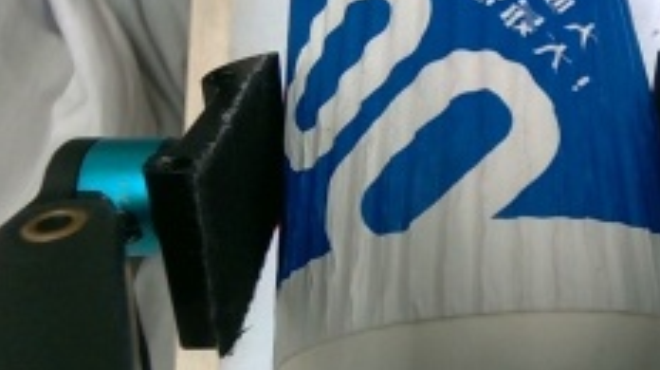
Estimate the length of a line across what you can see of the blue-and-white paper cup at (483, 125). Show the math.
Actual size ≈ 4.8 cm
Edges: (288, 125), (655, 125)
Apparent size = 655 − 288 = 367 px
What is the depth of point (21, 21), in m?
0.262
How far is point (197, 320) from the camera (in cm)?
7.2
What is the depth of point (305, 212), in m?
0.075
